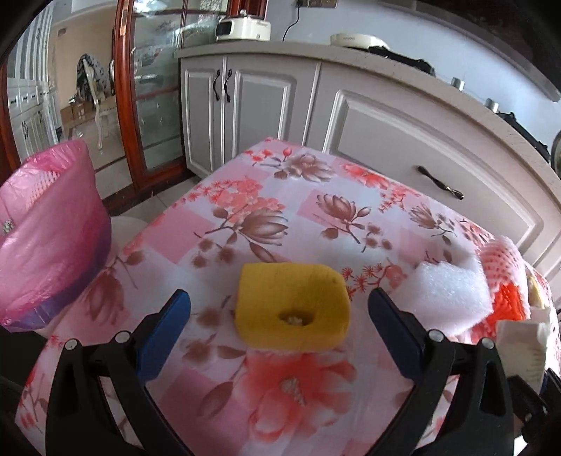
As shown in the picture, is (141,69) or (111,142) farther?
(111,142)

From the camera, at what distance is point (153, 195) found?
113.0cm

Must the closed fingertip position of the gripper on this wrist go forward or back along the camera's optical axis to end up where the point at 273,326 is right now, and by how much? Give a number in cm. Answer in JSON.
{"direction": "back", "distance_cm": 2.5}

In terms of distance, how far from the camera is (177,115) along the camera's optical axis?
1.061 meters

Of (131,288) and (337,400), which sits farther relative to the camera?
(131,288)

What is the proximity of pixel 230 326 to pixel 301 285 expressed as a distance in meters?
0.055

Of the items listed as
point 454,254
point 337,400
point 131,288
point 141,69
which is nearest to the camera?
point 337,400

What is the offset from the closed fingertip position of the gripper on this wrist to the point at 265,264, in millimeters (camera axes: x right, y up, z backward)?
(-9, 14, -7)

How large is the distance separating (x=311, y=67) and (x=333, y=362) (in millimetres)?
585

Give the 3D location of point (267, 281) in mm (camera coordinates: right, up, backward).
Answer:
(-7, -30, -126)

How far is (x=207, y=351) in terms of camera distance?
0.383 ft

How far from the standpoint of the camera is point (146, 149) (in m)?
1.030

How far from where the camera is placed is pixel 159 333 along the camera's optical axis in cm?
7.5

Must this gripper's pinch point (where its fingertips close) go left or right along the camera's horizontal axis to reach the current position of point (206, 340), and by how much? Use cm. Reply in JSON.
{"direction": "left", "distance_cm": 4.7}

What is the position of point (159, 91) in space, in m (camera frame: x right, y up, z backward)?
(-0.664, 0.770, -0.868)

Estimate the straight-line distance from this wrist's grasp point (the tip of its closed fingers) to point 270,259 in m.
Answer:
0.047

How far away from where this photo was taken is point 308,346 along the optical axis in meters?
0.109

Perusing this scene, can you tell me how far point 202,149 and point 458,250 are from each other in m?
1.048

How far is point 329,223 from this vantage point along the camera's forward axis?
0.215 m

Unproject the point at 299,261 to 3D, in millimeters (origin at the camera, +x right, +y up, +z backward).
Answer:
(16, -25, -177)

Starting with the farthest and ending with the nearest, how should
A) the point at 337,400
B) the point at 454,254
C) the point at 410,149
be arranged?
the point at 410,149 > the point at 454,254 > the point at 337,400

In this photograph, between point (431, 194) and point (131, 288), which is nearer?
point (131, 288)

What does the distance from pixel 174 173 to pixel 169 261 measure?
124.4 centimetres

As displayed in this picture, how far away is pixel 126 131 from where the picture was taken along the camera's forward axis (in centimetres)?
82.2

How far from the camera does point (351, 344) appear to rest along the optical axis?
13.0 centimetres

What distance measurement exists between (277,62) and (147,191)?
3.443 feet

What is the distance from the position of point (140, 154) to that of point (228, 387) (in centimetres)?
126.5
